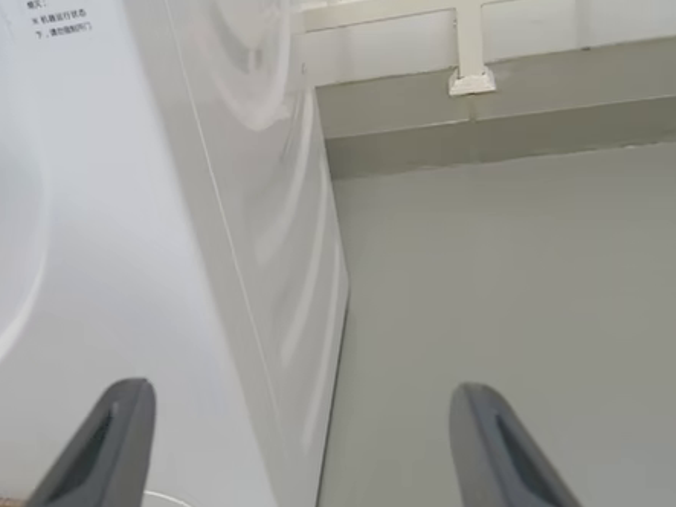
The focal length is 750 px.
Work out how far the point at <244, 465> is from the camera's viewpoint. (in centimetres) 50.1 cm
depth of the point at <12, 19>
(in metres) 0.350 m
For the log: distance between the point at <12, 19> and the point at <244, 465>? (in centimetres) 30.9 cm
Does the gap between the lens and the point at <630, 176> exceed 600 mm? yes
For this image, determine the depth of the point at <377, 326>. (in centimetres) 87.0 cm
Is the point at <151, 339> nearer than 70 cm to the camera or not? yes
